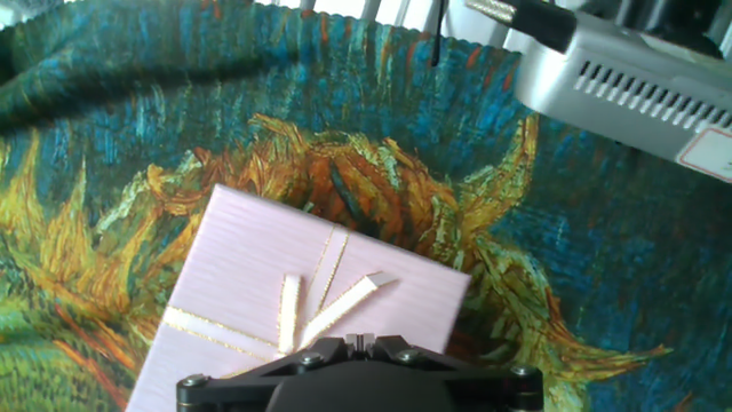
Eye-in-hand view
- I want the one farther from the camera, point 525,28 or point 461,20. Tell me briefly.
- Of point 525,28 and point 461,20, the one sitting further away is point 461,20.
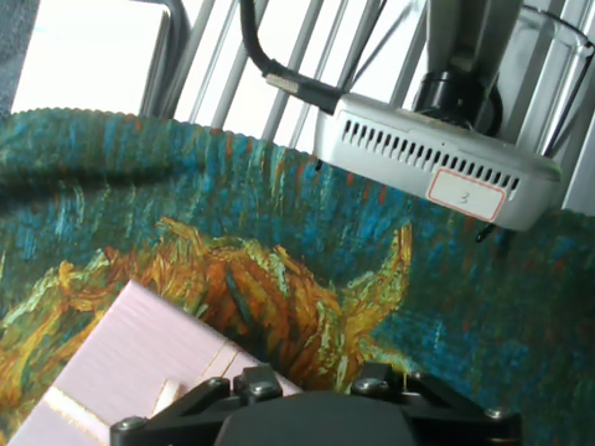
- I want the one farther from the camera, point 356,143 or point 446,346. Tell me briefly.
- Of point 356,143 and point 446,346, the one sitting further away is point 446,346.
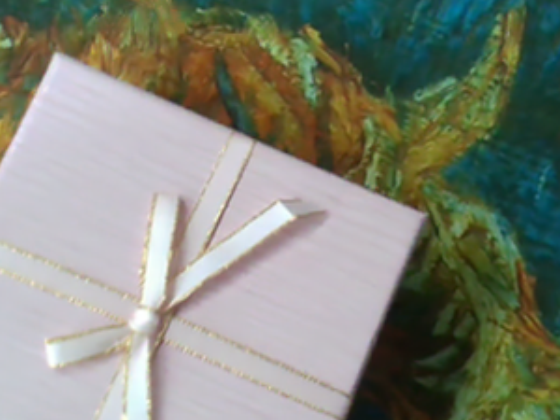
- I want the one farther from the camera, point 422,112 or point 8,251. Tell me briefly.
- Of point 422,112 and point 8,251, the one sitting further away is point 422,112.
